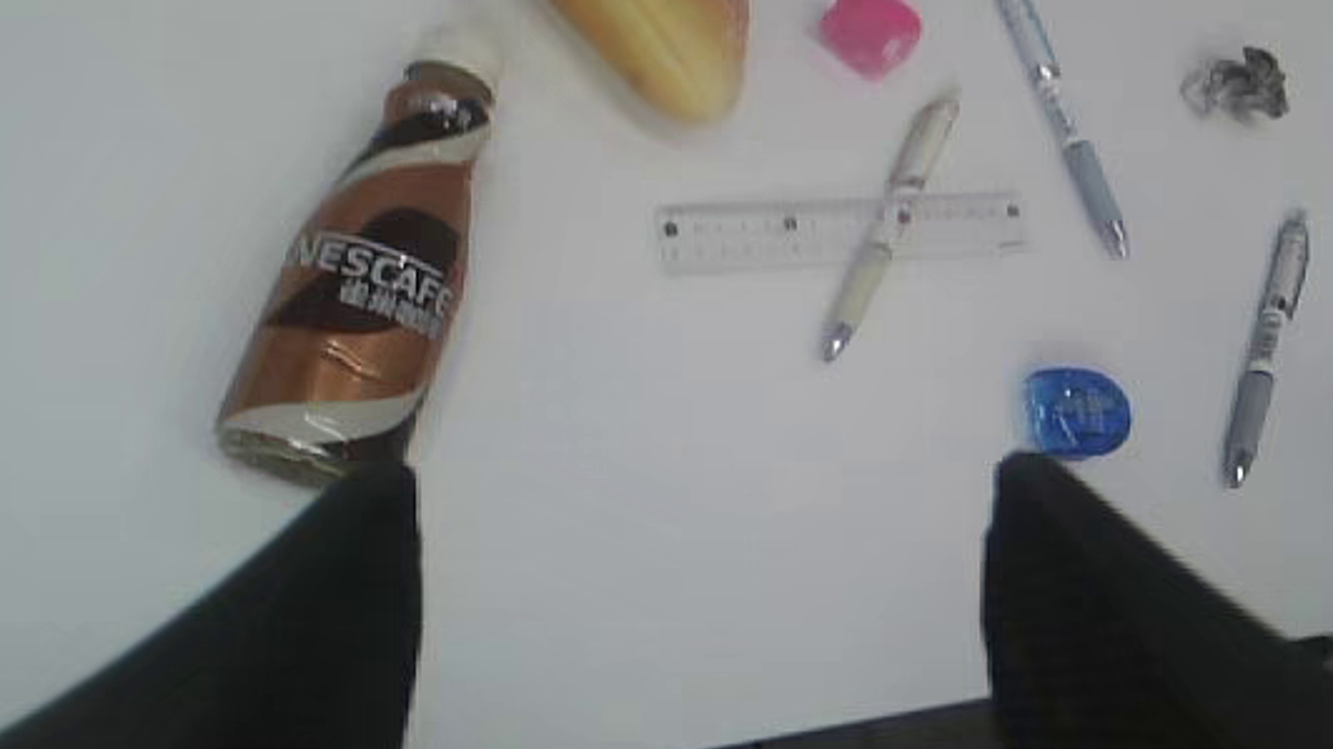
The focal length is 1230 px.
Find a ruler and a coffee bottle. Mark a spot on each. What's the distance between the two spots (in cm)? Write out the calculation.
Ruler: pixel (712, 236), depth ≈ 48.8 cm
Coffee bottle: pixel (334, 379), depth ≈ 36.7 cm
Gap across the image ≈ 12.2 cm
Depth gap = 48.8 - 36.7 = 12.1 cm
Total distance = √(gap across the image² + depth gap²) = √(12.2² + 12.1²) = 17.2 cm
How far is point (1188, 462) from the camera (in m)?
0.528
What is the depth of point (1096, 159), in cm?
55.5
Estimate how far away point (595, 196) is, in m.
0.478
